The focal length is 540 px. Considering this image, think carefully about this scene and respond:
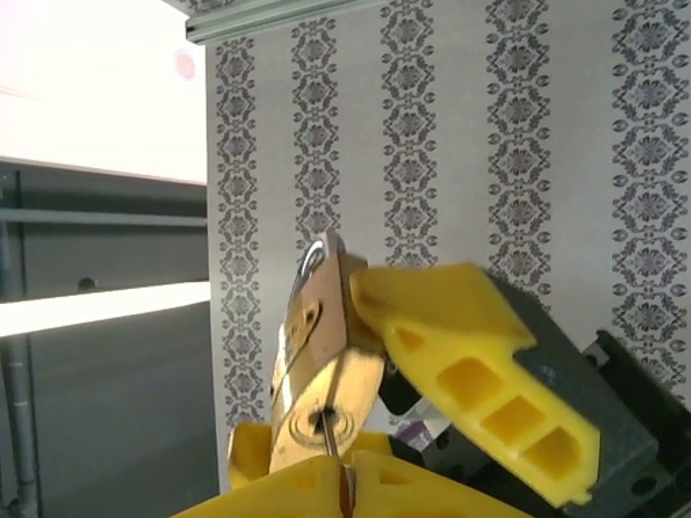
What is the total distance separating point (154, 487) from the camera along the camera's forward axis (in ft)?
10.00

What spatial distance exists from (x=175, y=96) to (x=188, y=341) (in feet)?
5.11

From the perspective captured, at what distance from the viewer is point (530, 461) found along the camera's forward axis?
11.4 centimetres

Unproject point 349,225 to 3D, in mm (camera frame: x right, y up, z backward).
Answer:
(5, 45, -731)

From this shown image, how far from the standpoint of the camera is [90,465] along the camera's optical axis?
104.13 inches

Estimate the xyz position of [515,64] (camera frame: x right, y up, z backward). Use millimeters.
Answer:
(198, 228, -634)

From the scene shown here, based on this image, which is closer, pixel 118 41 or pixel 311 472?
pixel 311 472

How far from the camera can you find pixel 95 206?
2.66 metres

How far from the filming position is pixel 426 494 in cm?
7.3

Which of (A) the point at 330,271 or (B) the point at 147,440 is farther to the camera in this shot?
(B) the point at 147,440

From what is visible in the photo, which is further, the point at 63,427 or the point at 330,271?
the point at 63,427

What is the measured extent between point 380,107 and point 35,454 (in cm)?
247.3

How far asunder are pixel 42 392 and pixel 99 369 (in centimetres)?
31.9

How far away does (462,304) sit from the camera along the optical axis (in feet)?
0.39

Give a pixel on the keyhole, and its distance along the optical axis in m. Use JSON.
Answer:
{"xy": [318, 421], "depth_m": 0.118}

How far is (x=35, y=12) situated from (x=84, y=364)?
63.82 inches

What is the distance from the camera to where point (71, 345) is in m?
2.53

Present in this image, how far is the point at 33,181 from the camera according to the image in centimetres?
235.6
